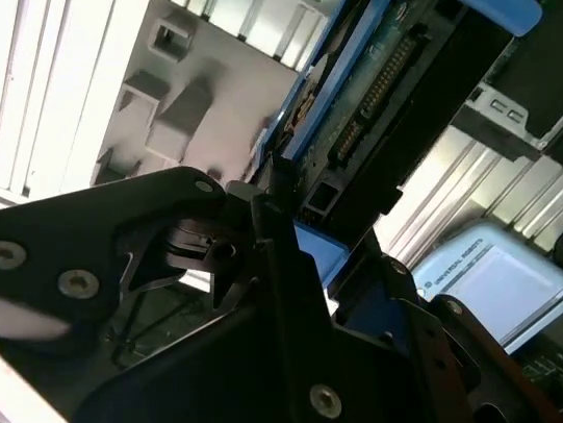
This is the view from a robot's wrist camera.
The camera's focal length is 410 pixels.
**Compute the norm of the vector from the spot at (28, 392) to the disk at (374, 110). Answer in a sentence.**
In the real scene, the spot at (28, 392) and the disk at (374, 110) are separated by 4.1 inches, point to point.

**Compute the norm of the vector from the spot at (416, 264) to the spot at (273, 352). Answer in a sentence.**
In the real scene, the spot at (416, 264) and the spot at (273, 352) are separated by 20.3 inches, point to point.

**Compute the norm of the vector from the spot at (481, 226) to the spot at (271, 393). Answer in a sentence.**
In the real scene, the spot at (481, 226) and the spot at (271, 393) are separated by 18.8 inches, point to point.

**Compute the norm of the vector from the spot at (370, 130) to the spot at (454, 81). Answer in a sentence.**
In the real scene, the spot at (370, 130) and the spot at (454, 81) are separated by 1.0 inches, point to point.

